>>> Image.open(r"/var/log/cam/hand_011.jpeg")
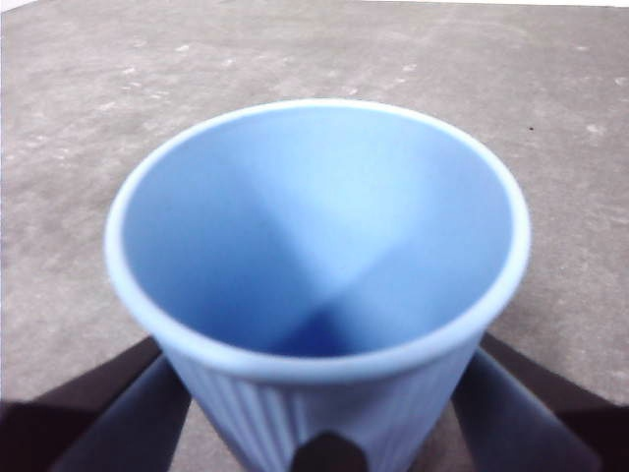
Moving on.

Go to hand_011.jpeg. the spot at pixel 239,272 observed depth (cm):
12.4
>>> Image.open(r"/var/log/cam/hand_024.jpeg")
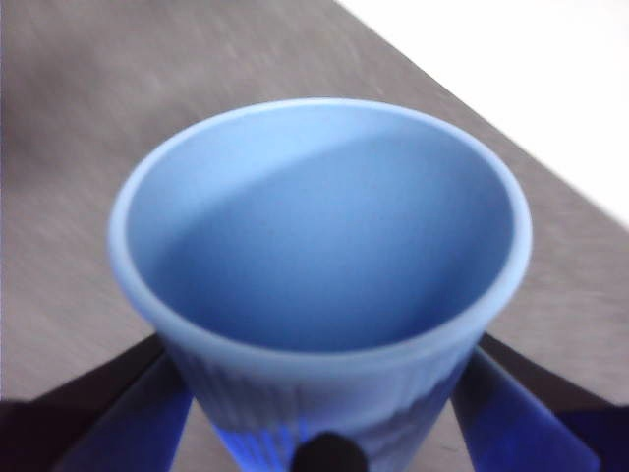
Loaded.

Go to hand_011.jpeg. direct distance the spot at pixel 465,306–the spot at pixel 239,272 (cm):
6.2
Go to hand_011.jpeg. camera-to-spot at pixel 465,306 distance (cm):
9.4
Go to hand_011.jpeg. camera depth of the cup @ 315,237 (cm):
13.0
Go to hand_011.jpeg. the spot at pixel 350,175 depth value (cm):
11.8
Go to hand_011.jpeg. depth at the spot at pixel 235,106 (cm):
37.1
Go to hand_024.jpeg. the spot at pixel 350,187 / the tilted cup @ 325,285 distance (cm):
3.5
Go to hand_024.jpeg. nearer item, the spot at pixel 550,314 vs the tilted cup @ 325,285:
tilted cup @ 325,285
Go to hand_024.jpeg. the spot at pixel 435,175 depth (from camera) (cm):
10.6
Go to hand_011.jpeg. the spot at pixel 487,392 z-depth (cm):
10.1
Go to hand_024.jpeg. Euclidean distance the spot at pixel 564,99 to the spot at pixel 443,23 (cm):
20.8
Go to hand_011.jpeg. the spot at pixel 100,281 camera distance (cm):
22.7
